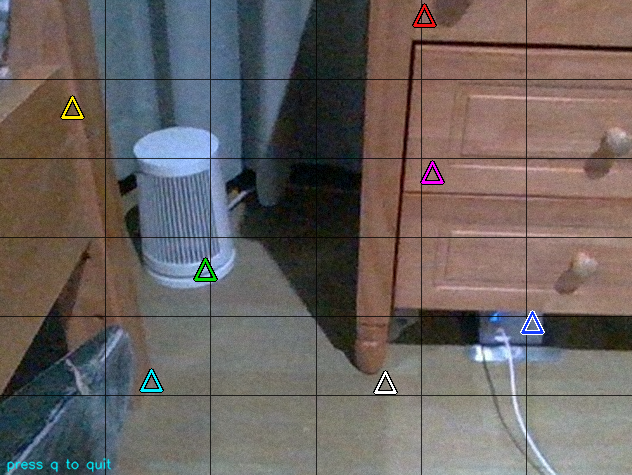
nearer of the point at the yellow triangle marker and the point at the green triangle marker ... The point at the yellow triangle marker.
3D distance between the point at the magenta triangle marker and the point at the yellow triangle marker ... 13 inches.
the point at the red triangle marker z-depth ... 23 inches.
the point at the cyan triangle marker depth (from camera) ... 33 inches.
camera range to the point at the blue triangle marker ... 35 inches.
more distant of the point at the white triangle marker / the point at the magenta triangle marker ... The point at the white triangle marker.
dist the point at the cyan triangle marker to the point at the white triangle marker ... 11 inches.
